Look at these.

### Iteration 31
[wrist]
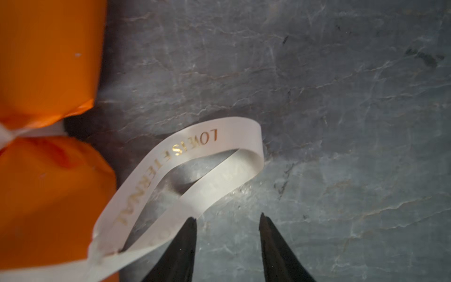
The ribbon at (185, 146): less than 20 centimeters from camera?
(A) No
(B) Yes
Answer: (B) Yes
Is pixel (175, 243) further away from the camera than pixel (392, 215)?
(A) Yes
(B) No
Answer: (B) No
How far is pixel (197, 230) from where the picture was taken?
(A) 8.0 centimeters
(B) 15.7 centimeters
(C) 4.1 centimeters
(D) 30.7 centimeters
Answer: (B) 15.7 centimeters

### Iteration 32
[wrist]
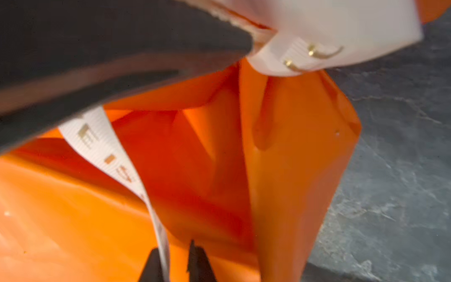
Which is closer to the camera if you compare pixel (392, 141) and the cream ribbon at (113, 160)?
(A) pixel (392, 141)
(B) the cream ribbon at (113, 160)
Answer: (B) the cream ribbon at (113, 160)

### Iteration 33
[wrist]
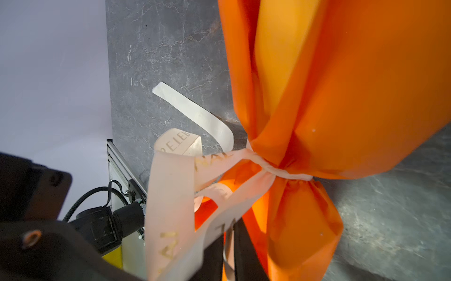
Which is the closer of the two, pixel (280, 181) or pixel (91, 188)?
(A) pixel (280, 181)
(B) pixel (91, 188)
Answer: (A) pixel (280, 181)
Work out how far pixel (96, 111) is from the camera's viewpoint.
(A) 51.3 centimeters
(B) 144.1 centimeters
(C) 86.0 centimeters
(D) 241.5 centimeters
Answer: (A) 51.3 centimeters
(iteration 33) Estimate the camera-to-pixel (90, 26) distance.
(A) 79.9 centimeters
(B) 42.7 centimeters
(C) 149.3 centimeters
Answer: (B) 42.7 centimeters
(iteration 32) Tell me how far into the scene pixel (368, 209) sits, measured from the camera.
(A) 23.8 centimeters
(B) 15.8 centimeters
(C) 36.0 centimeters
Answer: (B) 15.8 centimeters
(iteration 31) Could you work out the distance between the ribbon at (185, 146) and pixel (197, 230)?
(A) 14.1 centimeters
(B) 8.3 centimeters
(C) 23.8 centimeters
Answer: (B) 8.3 centimeters
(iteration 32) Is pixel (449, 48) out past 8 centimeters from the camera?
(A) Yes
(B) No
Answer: (A) Yes
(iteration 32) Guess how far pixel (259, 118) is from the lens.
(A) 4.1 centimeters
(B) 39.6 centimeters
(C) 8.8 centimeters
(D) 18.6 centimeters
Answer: (C) 8.8 centimeters
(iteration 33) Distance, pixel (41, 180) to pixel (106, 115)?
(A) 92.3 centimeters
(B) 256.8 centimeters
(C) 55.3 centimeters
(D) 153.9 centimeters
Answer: (C) 55.3 centimeters
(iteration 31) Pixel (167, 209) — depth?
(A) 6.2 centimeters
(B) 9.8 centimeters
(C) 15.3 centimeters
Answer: (C) 15.3 centimeters
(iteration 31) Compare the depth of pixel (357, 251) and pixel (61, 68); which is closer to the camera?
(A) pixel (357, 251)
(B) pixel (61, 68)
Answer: (B) pixel (61, 68)
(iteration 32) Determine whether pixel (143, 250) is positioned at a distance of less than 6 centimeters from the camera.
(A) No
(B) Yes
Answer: (A) No
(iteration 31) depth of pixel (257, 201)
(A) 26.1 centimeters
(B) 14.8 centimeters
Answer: (B) 14.8 centimeters
